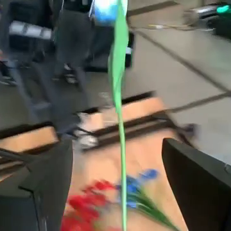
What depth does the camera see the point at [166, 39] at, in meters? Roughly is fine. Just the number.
3.29

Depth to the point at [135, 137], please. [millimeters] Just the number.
758

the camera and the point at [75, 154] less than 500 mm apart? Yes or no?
no

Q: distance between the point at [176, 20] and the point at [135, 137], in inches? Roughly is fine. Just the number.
144

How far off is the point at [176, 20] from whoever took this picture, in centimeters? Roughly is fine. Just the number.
379

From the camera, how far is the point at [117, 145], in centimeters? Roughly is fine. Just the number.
74

